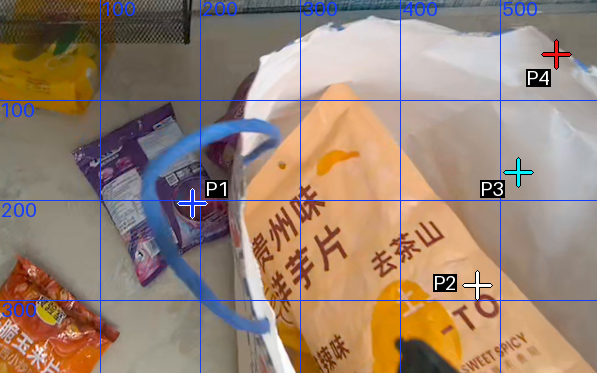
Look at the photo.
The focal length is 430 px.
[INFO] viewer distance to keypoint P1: 48.3 cm
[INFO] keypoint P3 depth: 37.5 cm
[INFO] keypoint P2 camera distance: 31.9 cm
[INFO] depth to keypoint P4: 28.2 cm
